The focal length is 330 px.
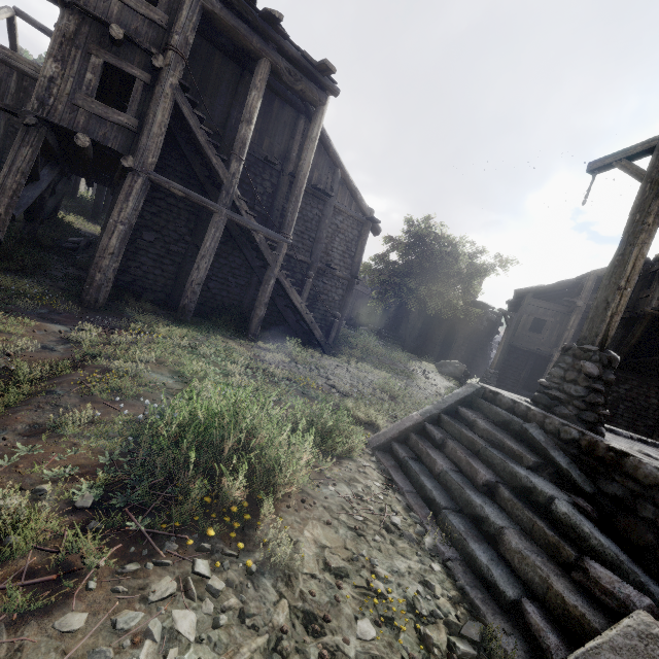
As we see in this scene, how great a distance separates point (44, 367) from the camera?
5234 mm

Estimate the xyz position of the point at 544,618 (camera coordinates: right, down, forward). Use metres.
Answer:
(1.70, 2.28, 2.60)

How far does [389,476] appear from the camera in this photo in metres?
4.77

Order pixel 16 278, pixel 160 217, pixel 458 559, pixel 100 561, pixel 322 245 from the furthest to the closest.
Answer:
1. pixel 322 245
2. pixel 160 217
3. pixel 16 278
4. pixel 458 559
5. pixel 100 561

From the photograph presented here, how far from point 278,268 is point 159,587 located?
34.5 ft

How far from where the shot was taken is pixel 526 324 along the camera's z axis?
20.8 meters

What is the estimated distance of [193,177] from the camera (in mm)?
11703

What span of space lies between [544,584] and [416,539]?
1153mm

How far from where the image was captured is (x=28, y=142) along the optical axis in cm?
773

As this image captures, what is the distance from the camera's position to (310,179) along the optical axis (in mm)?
14227

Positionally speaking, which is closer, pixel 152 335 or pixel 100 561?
pixel 100 561

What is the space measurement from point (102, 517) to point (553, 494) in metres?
4.15

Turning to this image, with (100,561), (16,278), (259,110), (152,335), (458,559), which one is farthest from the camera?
(259,110)

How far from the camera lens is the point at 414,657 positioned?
7.09 ft

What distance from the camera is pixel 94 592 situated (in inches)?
75.8

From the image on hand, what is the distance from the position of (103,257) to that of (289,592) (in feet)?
31.1

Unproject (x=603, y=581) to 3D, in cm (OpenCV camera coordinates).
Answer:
(220, 202, 264)

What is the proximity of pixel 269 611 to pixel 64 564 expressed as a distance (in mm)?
1307

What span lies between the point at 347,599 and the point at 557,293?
24652 mm

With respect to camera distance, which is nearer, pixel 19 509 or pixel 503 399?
pixel 19 509

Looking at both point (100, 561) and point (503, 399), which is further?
point (503, 399)

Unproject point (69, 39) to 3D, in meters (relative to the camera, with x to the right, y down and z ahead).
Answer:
(-6.15, -6.85, 7.79)

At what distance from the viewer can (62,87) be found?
26.0 ft
